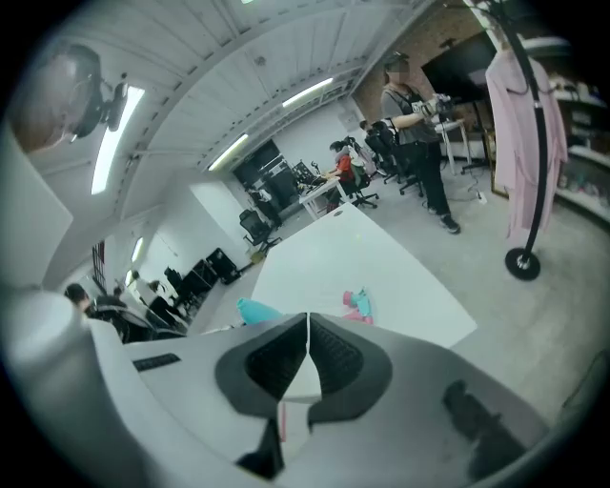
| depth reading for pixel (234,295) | 8.9 ft. |
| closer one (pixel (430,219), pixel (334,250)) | Pixel (334,250). |
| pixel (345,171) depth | 6.3 ft. |
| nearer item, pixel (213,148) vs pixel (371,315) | Pixel (371,315). |
